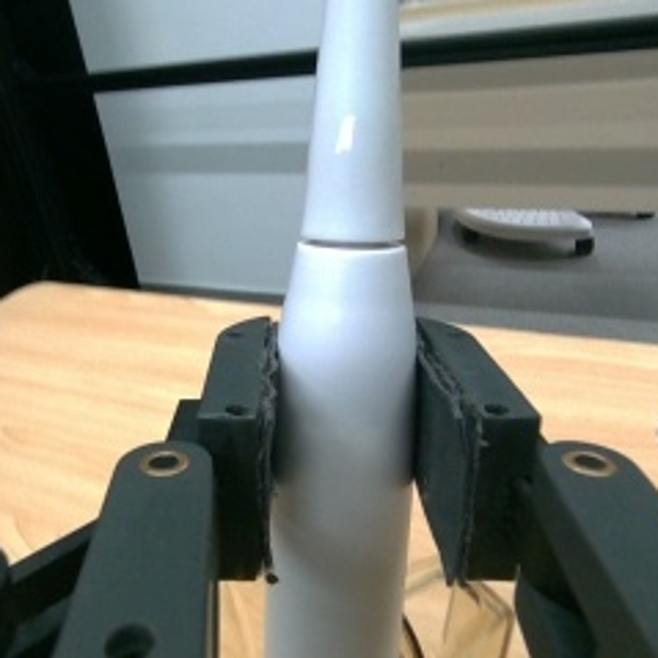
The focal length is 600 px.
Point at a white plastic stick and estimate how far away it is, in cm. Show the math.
Position in the image: (348, 317)
Opposite edges: (282, 328), (414, 333)
Span in the image = sqrt((414 - 282)**2 + (333 - 328)**2) = 132 px
Real span ~ 2.1 cm
Depth = focal length * real span / span in the image = 600 * 2.1 / 132 = 9.5 cm
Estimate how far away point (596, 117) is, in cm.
108.7
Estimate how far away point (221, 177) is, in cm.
148.7
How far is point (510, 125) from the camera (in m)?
1.156
